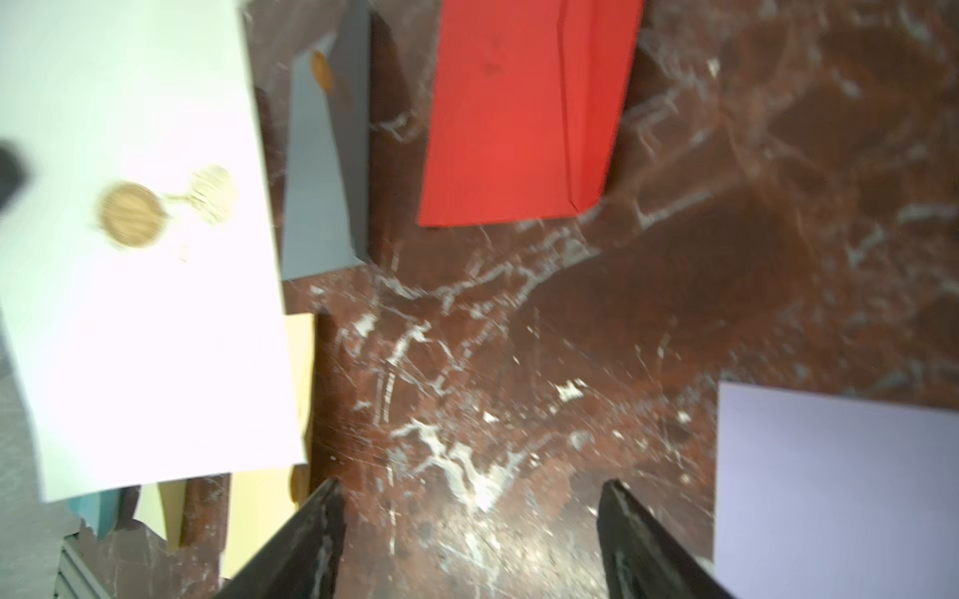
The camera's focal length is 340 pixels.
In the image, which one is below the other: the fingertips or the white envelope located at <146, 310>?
the fingertips
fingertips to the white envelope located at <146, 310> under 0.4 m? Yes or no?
yes
